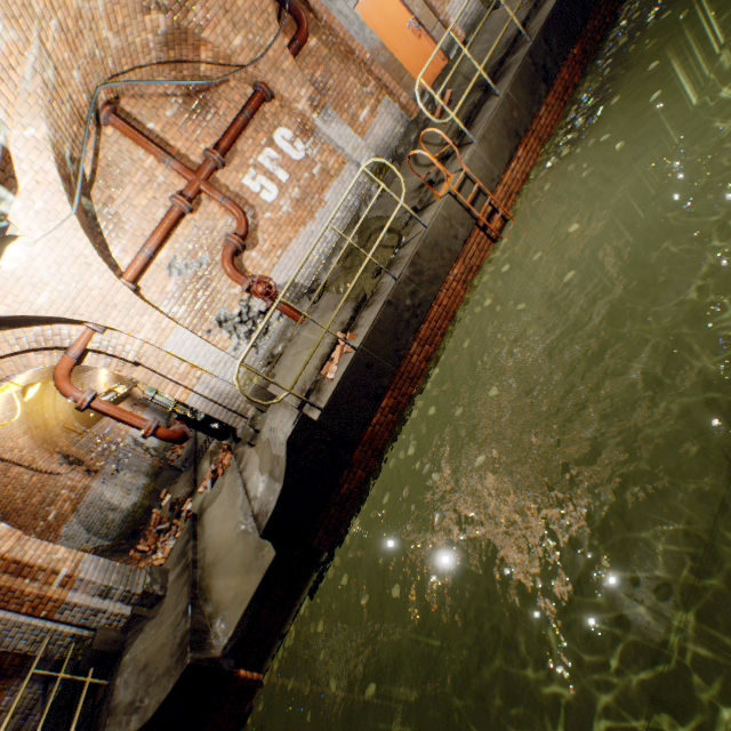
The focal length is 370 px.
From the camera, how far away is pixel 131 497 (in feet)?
35.7

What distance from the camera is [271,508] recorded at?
4945mm

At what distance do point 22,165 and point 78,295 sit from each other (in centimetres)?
170

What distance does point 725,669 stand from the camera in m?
4.49

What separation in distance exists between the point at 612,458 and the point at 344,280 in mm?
5721

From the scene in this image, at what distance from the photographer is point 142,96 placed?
19.5 ft

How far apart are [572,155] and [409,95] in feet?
11.8

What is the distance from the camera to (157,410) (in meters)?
22.7

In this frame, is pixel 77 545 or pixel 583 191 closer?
pixel 583 191

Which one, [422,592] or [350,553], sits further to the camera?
[422,592]

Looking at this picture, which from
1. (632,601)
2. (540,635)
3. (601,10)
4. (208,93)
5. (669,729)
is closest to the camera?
(669,729)

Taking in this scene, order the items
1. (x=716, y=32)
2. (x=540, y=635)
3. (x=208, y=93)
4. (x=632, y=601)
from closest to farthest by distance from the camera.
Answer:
1. (x=632, y=601)
2. (x=540, y=635)
3. (x=208, y=93)
4. (x=716, y=32)

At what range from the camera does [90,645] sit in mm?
5754

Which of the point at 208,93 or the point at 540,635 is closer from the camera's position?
the point at 540,635

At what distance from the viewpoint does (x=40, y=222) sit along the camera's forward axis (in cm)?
475

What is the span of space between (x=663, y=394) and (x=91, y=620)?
1040 cm

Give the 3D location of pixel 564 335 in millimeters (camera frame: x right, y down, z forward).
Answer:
(3907, -593, 7164)

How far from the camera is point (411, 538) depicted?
19.5ft

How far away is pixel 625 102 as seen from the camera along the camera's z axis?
749 centimetres

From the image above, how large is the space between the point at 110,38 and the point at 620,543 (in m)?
10.3

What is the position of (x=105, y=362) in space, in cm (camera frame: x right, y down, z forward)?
(-424, -5, 597)

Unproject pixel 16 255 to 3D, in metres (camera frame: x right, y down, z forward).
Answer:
(-3.82, -1.21, 4.00)

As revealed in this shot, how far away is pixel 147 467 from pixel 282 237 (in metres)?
11.2
